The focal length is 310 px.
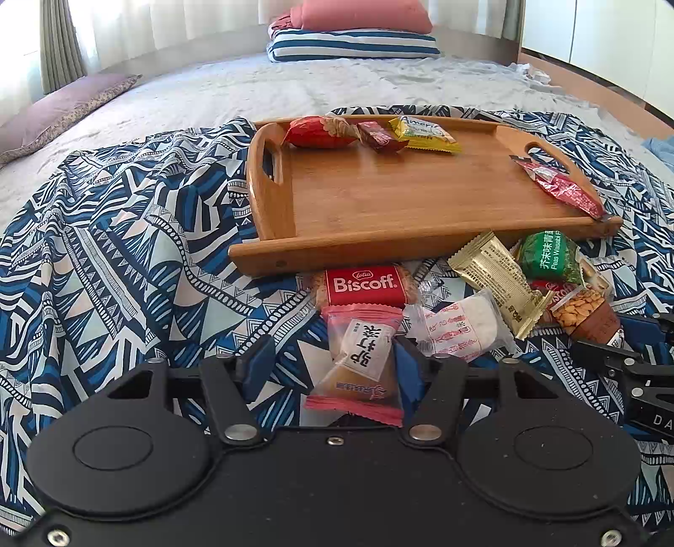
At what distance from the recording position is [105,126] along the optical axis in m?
0.57

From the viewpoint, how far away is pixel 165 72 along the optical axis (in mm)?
1115

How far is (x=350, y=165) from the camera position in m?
0.31

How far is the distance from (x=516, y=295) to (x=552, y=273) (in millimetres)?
43

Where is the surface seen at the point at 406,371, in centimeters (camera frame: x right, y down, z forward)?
(2.6, 3.9, 10.8)

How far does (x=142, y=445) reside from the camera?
0.156ft

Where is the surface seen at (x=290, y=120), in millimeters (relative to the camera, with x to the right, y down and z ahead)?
(-58, -185, 370)

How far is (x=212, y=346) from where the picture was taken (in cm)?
16.8

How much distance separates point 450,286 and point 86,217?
372mm

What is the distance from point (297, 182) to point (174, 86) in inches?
33.44

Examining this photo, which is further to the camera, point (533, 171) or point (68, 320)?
point (533, 171)

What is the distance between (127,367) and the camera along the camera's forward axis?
144 millimetres

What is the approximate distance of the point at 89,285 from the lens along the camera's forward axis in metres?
0.20

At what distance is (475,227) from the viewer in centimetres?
20.8

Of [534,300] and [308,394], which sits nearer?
[308,394]

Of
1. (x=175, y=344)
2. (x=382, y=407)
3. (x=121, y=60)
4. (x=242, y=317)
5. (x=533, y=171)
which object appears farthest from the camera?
(x=121, y=60)

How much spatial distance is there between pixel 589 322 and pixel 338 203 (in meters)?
0.22
